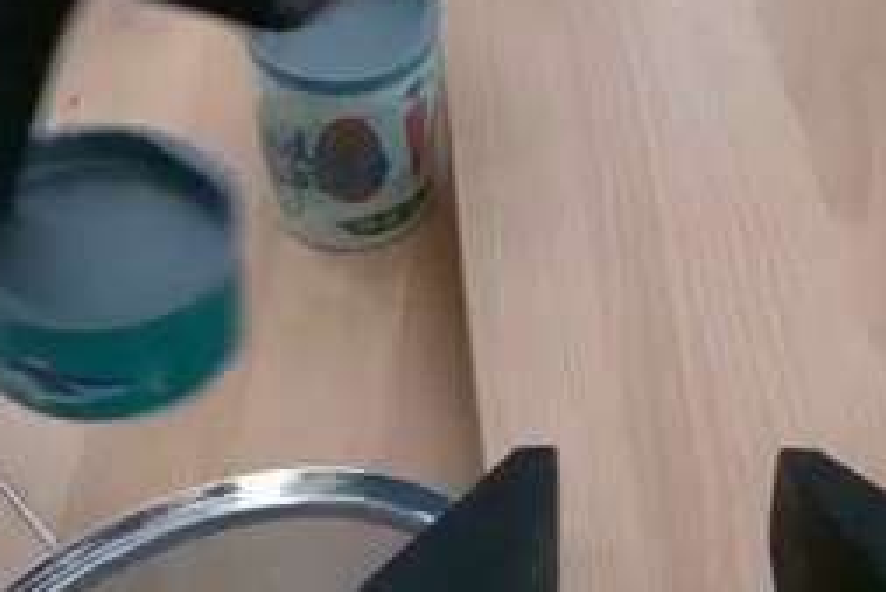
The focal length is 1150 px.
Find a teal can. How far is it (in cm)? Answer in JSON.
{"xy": [103, 271], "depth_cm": 25.0}
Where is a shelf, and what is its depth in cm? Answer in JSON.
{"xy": [842, 190], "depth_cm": 39.5}
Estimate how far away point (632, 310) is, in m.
0.36
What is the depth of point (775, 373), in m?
0.35
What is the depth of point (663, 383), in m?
0.34
